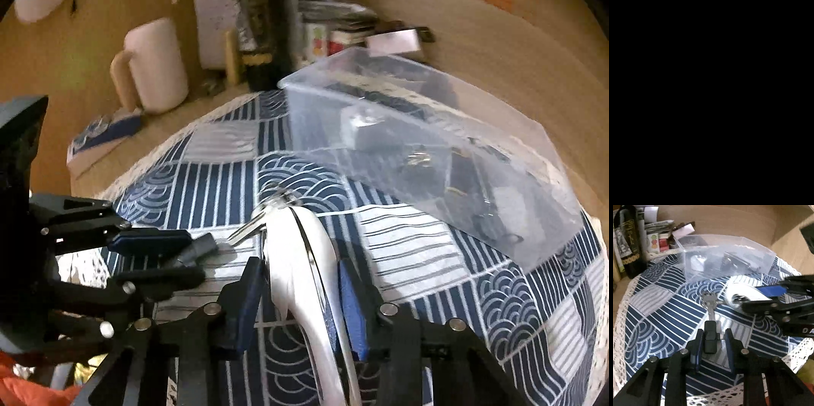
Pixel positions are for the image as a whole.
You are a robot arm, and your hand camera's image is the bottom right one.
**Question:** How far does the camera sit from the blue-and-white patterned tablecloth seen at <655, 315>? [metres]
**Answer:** approx. 0.141m

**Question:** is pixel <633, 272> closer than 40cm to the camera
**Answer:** yes

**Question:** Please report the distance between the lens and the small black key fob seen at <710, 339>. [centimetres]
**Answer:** approx. 11.7cm

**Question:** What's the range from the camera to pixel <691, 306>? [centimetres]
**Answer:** approx. 16.6cm

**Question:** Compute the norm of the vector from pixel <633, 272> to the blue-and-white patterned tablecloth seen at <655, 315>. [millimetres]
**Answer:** approx. 182mm

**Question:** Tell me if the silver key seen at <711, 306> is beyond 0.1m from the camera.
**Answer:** yes

